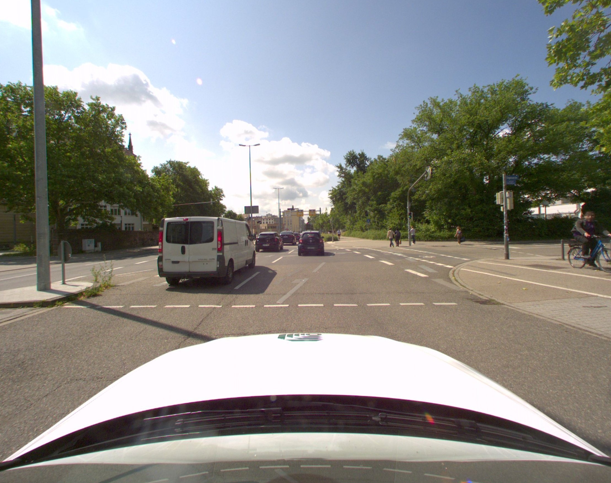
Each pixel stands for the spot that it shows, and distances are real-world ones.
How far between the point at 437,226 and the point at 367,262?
76.6 ft

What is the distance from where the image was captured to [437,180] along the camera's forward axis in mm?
28574

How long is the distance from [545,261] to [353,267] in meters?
7.54

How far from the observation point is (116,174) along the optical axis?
25891mm

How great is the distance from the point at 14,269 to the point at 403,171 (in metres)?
35.9

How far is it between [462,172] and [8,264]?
3587 centimetres

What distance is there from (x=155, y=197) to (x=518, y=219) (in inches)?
1479

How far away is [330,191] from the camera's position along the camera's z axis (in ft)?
202

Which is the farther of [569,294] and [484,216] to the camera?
[484,216]

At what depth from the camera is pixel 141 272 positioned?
10.6 metres

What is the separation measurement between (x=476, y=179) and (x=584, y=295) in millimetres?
24031

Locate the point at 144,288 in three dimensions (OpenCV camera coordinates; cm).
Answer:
(-445, 127, 728)

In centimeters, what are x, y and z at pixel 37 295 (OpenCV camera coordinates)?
(-611, 121, 592)

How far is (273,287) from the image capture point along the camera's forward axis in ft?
23.8

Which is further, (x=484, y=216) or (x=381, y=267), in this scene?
(x=484, y=216)

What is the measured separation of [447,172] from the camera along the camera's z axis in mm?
25306

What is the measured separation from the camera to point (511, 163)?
2820 cm

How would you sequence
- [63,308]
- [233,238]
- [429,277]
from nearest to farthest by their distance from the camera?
[63,308]
[233,238]
[429,277]

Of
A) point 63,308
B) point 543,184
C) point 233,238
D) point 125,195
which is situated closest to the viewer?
point 63,308

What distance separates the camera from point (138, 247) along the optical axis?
35.6 metres

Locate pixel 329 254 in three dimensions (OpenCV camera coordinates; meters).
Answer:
(1.46, 0.80, 17.02)

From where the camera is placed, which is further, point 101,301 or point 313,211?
point 313,211

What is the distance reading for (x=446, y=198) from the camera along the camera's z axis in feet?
114
